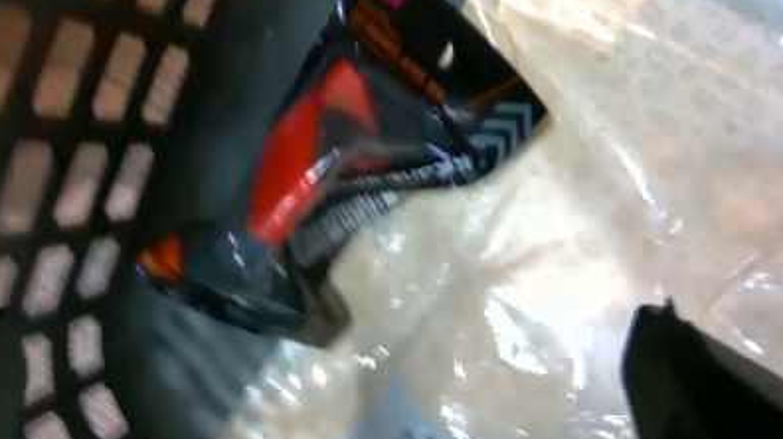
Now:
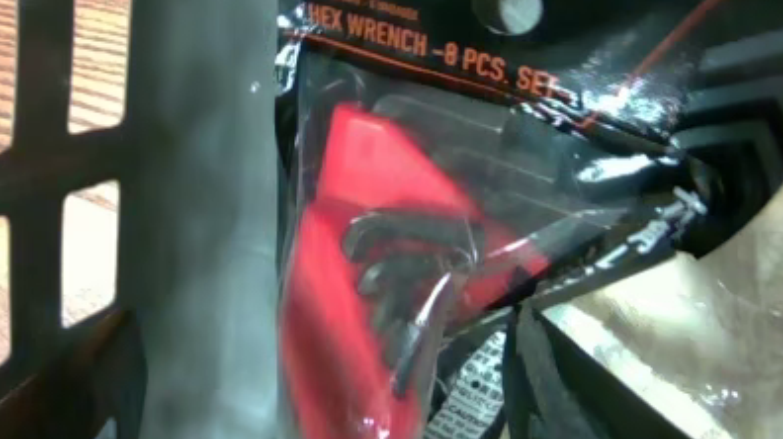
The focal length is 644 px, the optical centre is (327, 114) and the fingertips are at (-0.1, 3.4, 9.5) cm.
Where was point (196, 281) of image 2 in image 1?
[204, 134]
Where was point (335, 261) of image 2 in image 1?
[311, 123]
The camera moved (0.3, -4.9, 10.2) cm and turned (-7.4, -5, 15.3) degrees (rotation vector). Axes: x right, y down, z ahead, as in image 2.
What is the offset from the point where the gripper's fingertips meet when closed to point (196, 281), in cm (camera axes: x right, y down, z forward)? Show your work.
Match in image 1: (204, 134)
Lens distortion: small
Corrected for the turn = (204, 134) rotated by (7.4, 5, -15.3) degrees = (259, 76)
Shift in y = 76 - 281 = -205 px
Pixels from centre = 76 - 114 = -38 px
Depth = (focal length * move down - pixels from centre * move ahead) / shift = (644 * (-4.9) - (-38) * 10.2) / (-205) = (-3155.6 - (-387.6)) / (-205) = -2768 / (-205) = 13.5 cm
Right of the camera = (x - centre x) * depth / focal length = (196 - 327) * 13.5 / 644 = -2.7 cm
Down from the camera = (y - centre y) * depth / focal length = (281 - 114) * 13.5 / 644 = 3.5 cm
From the fingertips = (right, down, depth) - fingertips = (-2.7, 3.5, 13.5) - (-0.1, 3.4, 9.5) = (-2.6, 0.1, 4.0) cm
Is that point where the fingertips would close? no
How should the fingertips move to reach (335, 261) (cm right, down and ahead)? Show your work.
Match in image 1: (311, 123)
Lens distortion: small
Corrected for the turn = (311, 123) rotated by (7.4, 5, -15.3) degrees = (359, 37)
Shift in y = 37 - 261 = -224 px
Pixels from centre = 37 - 114 = -77 px
Depth = (focal length * move down - pixels from centre * move ahead) / shift = (644 * (-4.9) - (-77) * 10.2) / (-224) = (-3155.6 - (-785.4)) / (-224) = -2370.2 / (-224) = 10.6 cm
Right of the camera = (x - centre x) * depth / focal length = (335 - 327) * 10.6 / 644 = 0.1 cm
Down from the camera = (y - centre y) * depth / focal length = (261 - 114) * 10.6 / 644 = 2.4 cm
From the fingertips = (right, down, depth) - fingertips = (0.1, 2.4, 10.6) - (-0.1, 3.4, 9.5) = (0.2, -1.0, 1.1) cm
Is that point where the fingertips would close? maybe
